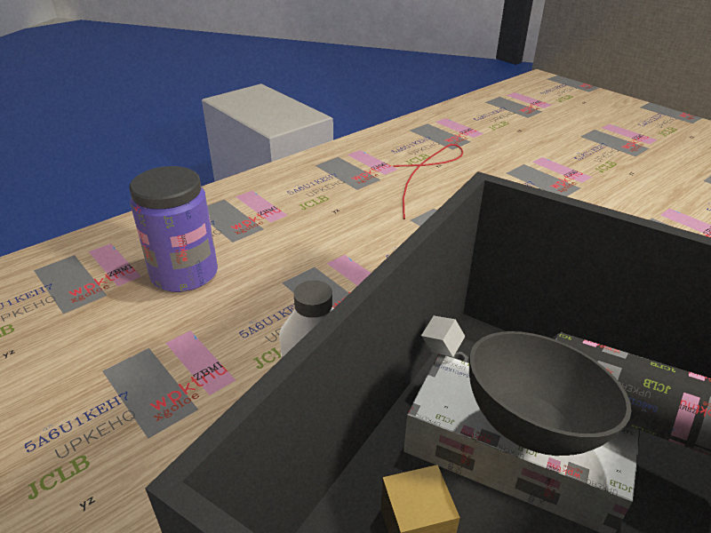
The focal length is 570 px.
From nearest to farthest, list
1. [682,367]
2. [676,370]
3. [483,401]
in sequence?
[483,401] < [676,370] < [682,367]

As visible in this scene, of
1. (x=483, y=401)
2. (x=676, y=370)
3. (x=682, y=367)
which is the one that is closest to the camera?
(x=483, y=401)

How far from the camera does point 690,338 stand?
0.498 m

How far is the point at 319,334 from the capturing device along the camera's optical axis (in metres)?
0.365

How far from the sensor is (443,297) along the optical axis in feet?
1.800

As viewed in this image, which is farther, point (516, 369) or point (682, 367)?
point (682, 367)

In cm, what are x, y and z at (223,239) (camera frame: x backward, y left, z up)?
(-75.5, 17.5, 3.6)

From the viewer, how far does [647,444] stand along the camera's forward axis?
0.497 m

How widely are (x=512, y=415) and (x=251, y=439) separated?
0.526 feet

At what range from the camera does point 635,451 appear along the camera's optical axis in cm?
43.2

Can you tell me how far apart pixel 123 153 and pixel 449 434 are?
2.247 m

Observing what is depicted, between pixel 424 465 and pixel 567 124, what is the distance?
0.806m

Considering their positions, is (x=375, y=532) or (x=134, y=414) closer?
(x=375, y=532)

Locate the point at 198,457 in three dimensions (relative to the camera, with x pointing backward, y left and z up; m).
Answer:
(-0.292, 0.080, -0.098)

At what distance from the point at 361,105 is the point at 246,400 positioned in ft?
8.605

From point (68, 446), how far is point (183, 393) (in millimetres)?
104

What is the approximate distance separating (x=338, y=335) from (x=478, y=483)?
0.641 ft

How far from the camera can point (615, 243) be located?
492 mm

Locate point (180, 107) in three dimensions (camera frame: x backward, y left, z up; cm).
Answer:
(-275.0, 84.4, 76.7)

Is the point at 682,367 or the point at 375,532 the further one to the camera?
the point at 682,367

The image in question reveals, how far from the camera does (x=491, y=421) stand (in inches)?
14.98

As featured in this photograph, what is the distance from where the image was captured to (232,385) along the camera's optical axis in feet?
1.819

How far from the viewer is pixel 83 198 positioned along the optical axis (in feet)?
6.747
